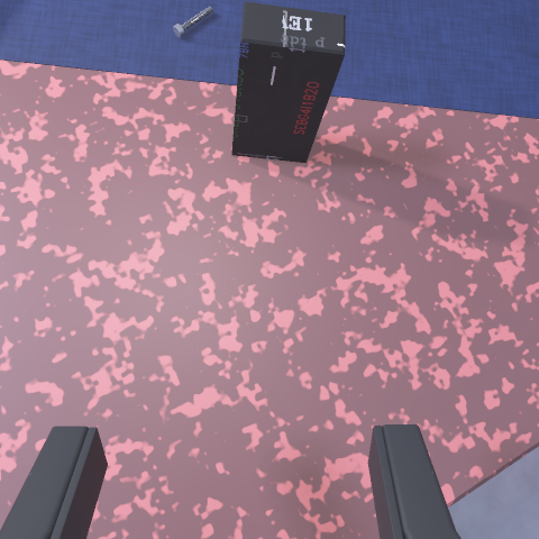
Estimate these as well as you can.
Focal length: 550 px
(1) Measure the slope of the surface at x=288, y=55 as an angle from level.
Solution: 90°
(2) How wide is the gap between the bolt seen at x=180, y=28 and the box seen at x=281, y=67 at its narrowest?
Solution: 5.0 centimetres
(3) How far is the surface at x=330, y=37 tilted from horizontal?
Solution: 0°
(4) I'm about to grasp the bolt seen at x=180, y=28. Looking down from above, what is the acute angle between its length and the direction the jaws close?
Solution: 44°
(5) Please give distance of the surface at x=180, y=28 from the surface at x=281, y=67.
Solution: 9.4 centimetres
